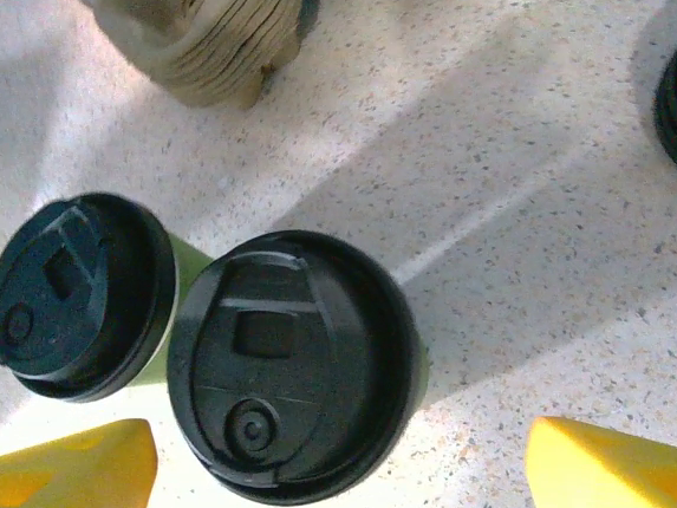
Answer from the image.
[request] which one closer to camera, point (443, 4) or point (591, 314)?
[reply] Should be point (591, 314).
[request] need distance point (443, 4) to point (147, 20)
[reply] Approximately 7.5 in.
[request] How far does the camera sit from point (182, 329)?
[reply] Roughly 5.9 in from the viewpoint.
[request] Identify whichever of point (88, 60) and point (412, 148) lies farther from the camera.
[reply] Point (88, 60) is further away.
